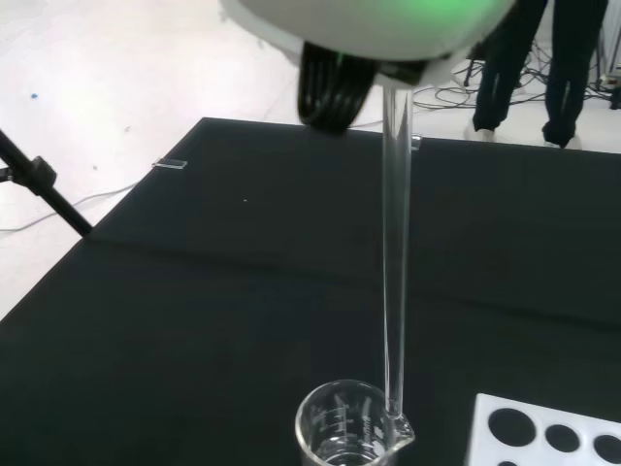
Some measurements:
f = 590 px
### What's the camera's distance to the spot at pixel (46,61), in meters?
Approximately 3.295 meters.

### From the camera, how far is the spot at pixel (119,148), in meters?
Approximately 2.479 meters.

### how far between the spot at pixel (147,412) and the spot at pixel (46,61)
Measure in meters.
Approximately 3.276 meters.

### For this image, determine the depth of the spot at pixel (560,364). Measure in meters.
Approximately 0.527 meters.

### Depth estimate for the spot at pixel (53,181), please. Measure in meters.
Approximately 0.713 meters.

